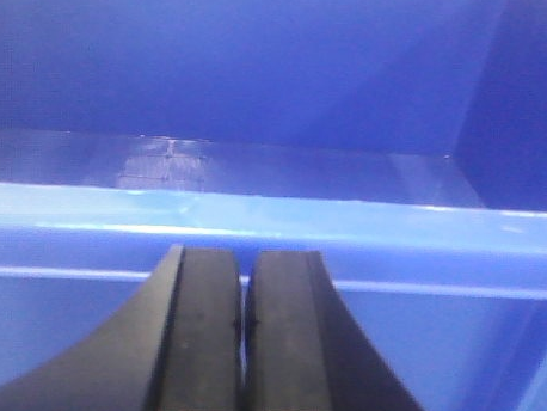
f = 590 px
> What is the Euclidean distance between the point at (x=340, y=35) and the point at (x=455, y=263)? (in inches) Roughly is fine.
About 14 inches
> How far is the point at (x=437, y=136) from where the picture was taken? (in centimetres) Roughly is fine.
About 49 centimetres
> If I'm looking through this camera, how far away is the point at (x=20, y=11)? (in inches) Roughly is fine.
About 16 inches
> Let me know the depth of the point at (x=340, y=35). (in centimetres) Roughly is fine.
About 45 centimetres
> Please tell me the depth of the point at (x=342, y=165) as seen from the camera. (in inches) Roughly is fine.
About 19 inches
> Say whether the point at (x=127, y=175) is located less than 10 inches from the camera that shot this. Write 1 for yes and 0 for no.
0
